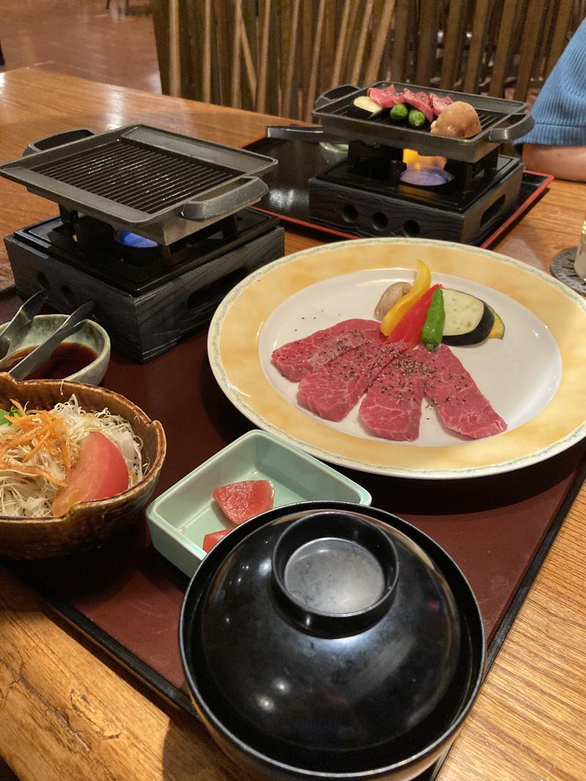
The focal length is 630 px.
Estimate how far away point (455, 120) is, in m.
0.611
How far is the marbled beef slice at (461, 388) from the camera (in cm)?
44.3
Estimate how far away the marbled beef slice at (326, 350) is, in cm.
49.6
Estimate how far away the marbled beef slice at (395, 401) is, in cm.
44.0
